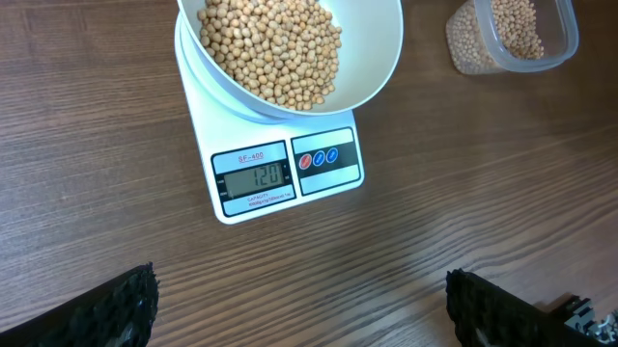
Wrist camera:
Operator: Relative to my fingertips, how far to the side is the scale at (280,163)? Measure in cm.
Robot: left: 2.7 centimeters
Operator: What is the forward (approach-axis) distance from the jaw tips to the scale? Measure in cm.
Robot: 19.0 centimeters
Operator: Tell me the sideways distance I'd have to cover to line up with the bowl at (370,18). Measure in cm.
Robot: right: 5.2 centimeters
Operator: Would the gripper still be short of the bowl after advancing 34 centimeters in the direction it points?
Robot: no
